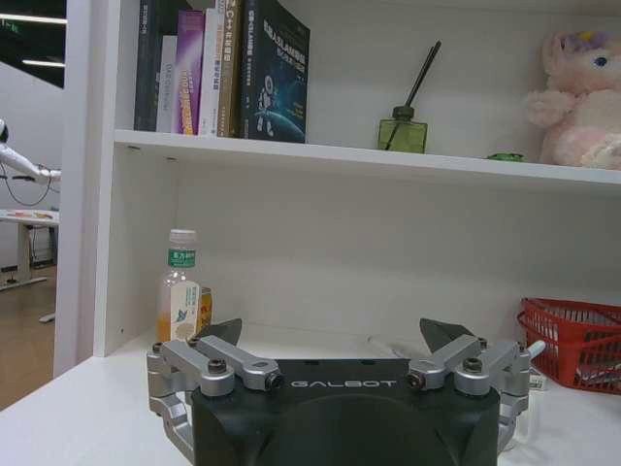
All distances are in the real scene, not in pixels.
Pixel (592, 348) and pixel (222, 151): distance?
Roughly 637 mm

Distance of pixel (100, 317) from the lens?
Roughly 441 mm

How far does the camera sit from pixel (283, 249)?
Roughly 779 mm

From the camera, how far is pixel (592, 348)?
Roughly 590 mm

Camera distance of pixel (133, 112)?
Roughly 590 mm

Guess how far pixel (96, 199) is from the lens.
Roughly 645 mm

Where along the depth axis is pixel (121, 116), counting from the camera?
Roughly 559 mm

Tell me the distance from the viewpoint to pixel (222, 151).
Roughly 554 mm

